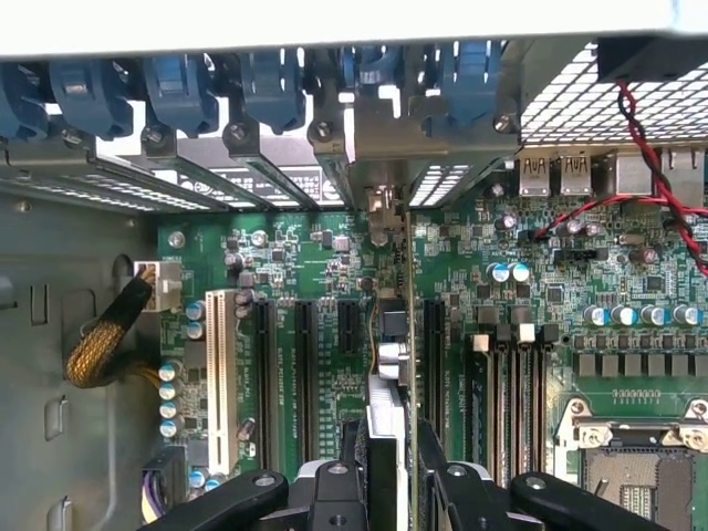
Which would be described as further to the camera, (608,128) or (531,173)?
(531,173)

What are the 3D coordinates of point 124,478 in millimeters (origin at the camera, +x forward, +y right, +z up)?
(197, -105, -95)

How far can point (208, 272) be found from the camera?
0.707 feet

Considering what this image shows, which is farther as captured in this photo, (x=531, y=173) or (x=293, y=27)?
(x=531, y=173)

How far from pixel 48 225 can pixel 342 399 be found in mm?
144

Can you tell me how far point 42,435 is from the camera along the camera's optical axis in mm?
152

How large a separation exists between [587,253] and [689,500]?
12.7cm

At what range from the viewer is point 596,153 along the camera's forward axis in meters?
0.183

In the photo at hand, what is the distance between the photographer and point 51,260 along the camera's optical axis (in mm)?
157

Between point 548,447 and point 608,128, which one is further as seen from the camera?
point 548,447

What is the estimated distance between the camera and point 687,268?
0.664ft

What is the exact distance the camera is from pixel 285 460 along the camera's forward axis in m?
0.215

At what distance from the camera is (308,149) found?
110 mm

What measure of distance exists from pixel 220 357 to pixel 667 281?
0.700 ft

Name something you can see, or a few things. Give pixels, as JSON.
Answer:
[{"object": "gpu", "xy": [384, 387]}]

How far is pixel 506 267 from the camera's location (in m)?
0.200

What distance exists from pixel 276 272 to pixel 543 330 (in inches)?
4.97

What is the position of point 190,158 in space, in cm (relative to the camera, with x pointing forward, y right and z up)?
(11.2, -4.2, 2.9)
